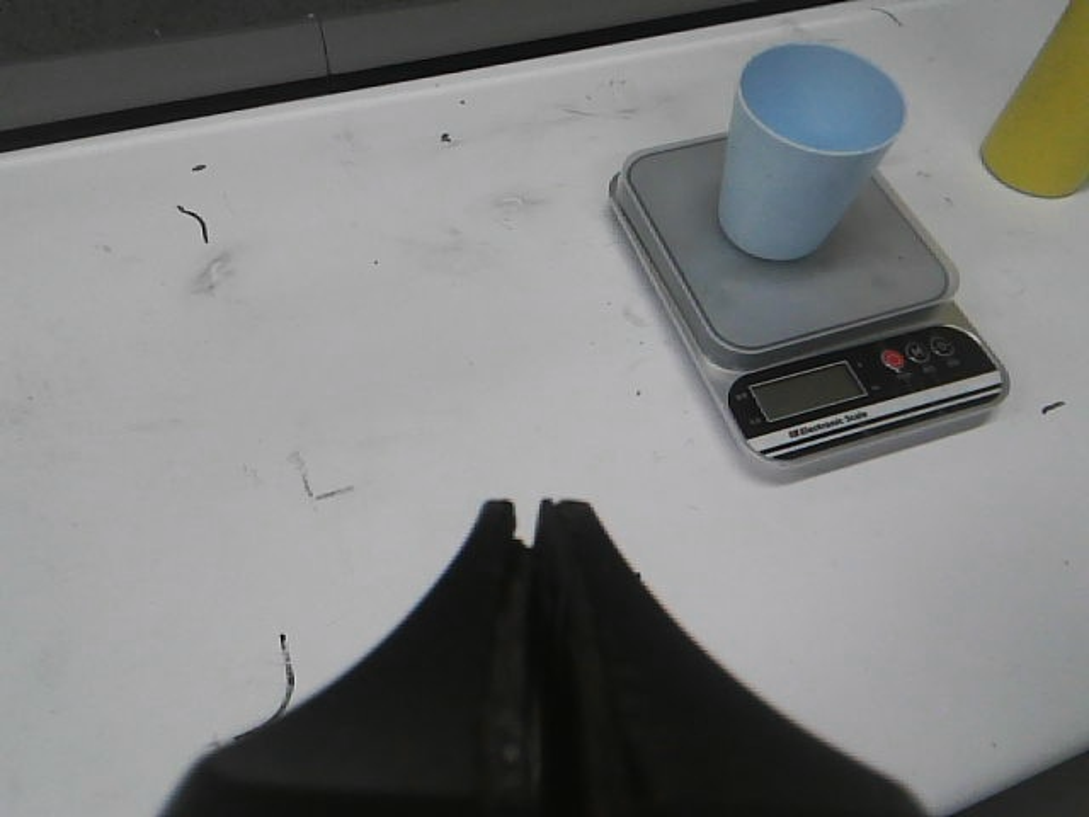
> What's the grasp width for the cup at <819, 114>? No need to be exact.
0.07 m
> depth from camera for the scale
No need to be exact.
0.42 m
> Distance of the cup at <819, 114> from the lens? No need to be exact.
0.41 m
